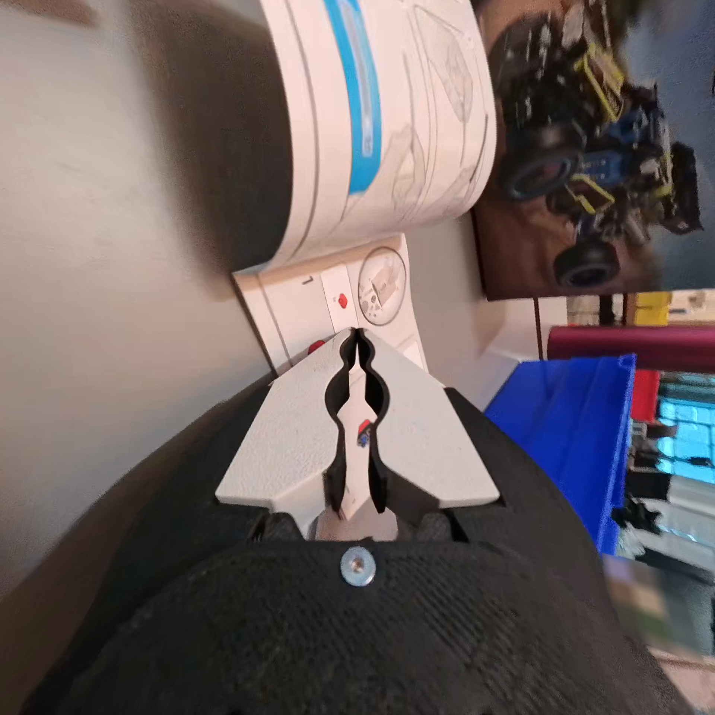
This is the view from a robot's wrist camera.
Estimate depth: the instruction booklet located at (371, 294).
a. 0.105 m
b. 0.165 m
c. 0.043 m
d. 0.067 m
b. 0.165 m
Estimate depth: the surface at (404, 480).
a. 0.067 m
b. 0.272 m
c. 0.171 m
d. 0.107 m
a. 0.067 m
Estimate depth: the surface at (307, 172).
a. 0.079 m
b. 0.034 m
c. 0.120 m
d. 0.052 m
a. 0.079 m
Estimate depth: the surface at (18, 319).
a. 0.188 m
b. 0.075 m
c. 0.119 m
b. 0.075 m
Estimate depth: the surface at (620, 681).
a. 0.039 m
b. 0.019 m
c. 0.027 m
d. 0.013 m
a. 0.039 m
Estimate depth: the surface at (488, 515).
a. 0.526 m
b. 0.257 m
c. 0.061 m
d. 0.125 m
c. 0.061 m
